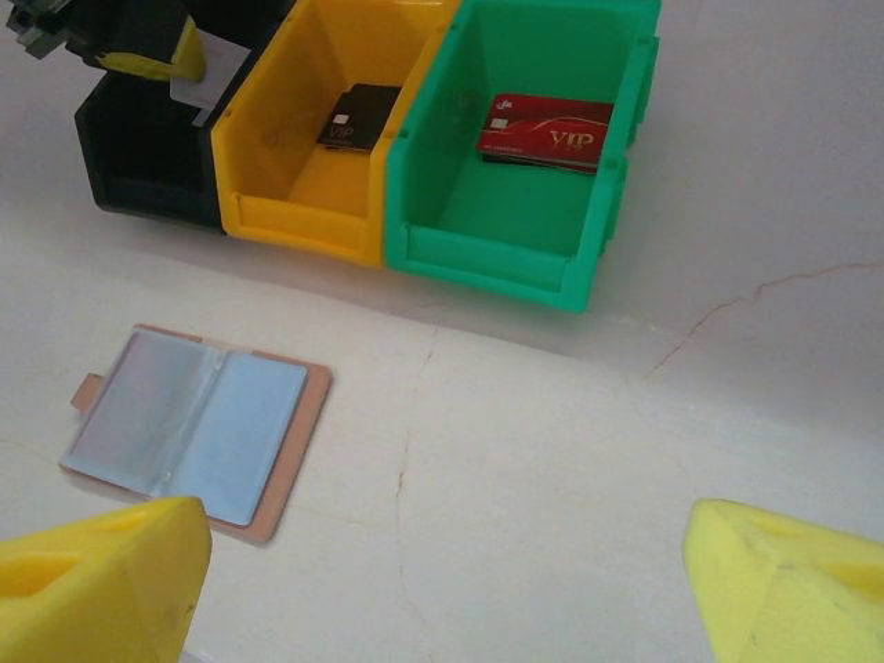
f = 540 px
Suppose a robot must pull the card holder at pixel [194, 424], not push it, so it ends up further off-centre in the image. Which side of the card holder at pixel [194, 424] should the gripper hold, left or right? -> Left
If the gripper visits the red card at pixel [547, 131] and then comes home, is the outward part of the trip rightward as seen from the wrist camera? -> Yes
Should a hand pushing the dark card at pixel [359, 118] toward the gripper rest on its right side, camera's view? -> No
If you push the red card at pixel [547, 131] sideways from its left side, as seen from the camera, does it move away from the gripper or toward the gripper? -> Away from the gripper
Ignoring the half of the frame that the part of the yellow bin at pixel [297, 209] is missing from, which half remains to look at, left or right? -> Left
